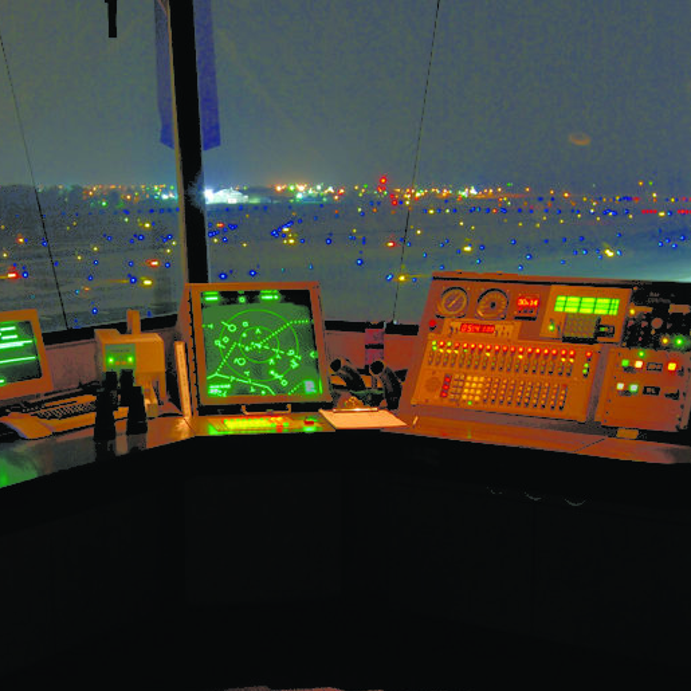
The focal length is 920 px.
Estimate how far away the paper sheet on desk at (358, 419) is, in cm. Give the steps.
Endpoints: (323, 418), (401, 419)
Actual size ≈ 27.9 cm
Apparent size = √((401 - 323)² + (419 - 418)²) = 78 px
Distance from the camera = focal length × actual size / apparent size = 920 × 27.9 / 78 = 329.1 cm
